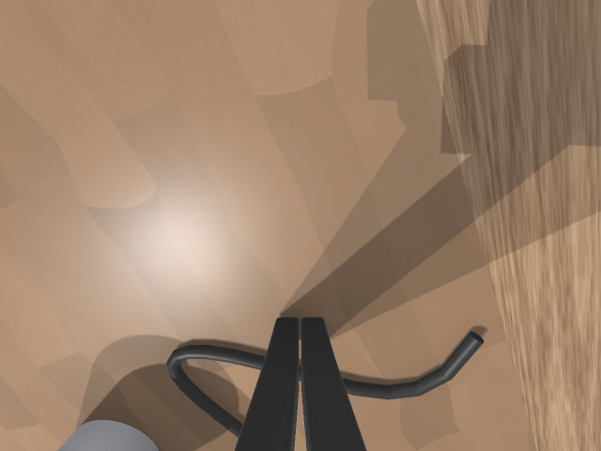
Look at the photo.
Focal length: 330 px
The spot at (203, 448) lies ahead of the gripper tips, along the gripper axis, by 1.8 cm.
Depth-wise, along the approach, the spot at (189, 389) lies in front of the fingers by 0.6 cm.
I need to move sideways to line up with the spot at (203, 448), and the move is 4.9 cm to the left.
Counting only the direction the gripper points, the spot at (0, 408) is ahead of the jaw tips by 2.3 cm.
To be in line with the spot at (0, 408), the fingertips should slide 15.2 cm to the left.
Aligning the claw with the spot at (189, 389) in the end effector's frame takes 4.9 cm to the left and 3.1 cm down.
